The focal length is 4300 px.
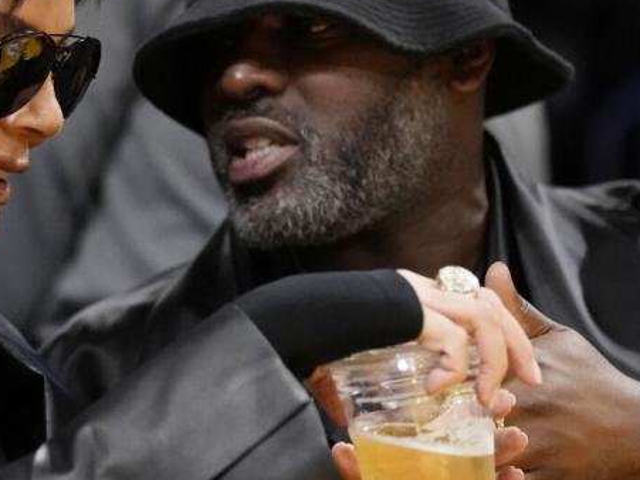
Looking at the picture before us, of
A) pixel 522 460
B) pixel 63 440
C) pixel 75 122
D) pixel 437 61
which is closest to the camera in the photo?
pixel 63 440

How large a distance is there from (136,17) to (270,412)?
11.4 ft

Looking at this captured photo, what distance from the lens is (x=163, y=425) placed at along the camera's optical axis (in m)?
3.93

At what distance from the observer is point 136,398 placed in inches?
156

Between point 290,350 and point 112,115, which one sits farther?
point 112,115

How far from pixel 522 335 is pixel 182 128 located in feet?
9.95

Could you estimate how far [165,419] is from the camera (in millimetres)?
3932

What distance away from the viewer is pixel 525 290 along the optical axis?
235 inches

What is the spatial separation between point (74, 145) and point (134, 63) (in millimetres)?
1225

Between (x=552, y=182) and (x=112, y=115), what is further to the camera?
(x=552, y=182)

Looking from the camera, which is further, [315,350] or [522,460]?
[522,460]

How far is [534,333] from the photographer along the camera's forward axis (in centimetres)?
511

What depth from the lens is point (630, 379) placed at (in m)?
5.18

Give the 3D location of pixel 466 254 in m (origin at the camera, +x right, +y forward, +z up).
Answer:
(0.21, 6.16, -0.02)

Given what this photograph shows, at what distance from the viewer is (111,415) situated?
396 cm

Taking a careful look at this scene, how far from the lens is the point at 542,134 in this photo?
344 inches

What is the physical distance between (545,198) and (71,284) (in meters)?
1.26

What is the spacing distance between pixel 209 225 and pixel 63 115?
2.30 metres

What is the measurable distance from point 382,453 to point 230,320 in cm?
25

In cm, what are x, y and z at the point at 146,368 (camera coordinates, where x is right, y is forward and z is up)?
(-16, 404, -12)

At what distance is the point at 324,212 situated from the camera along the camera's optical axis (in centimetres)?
587

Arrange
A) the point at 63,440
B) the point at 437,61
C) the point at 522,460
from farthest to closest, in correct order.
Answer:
the point at 437,61, the point at 522,460, the point at 63,440

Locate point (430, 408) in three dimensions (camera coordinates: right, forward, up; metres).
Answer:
(0.11, 4.18, -0.16)
